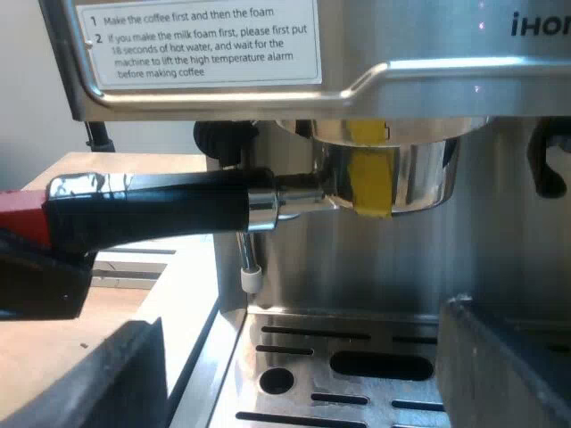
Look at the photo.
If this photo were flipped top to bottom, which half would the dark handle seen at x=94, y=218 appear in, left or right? left
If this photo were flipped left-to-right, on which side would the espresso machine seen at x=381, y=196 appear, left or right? left
